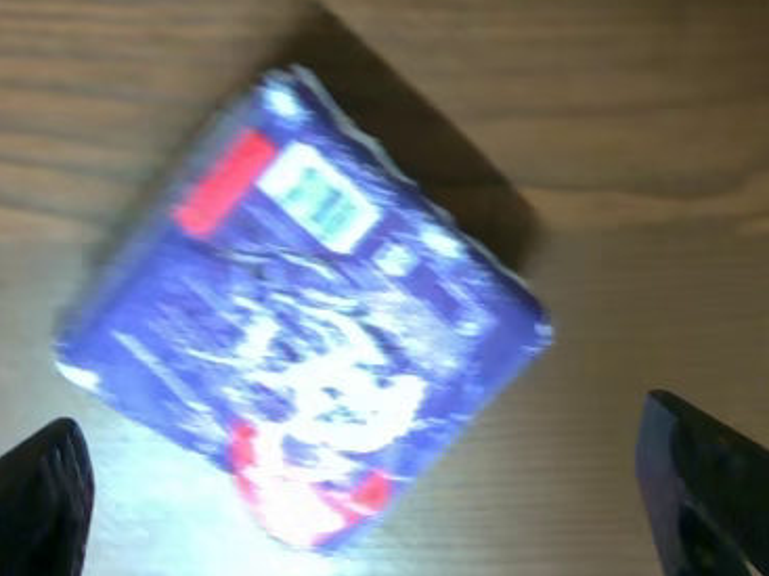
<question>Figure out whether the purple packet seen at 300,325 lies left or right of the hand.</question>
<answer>left</answer>
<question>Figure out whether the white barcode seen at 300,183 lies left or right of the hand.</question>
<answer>left</answer>
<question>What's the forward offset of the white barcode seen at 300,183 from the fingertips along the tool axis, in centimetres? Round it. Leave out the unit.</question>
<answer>13</answer>
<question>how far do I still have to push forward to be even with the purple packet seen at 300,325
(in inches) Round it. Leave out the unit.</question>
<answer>4</answer>
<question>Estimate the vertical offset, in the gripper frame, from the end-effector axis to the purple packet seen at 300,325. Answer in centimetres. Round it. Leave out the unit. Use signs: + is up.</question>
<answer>-5</answer>
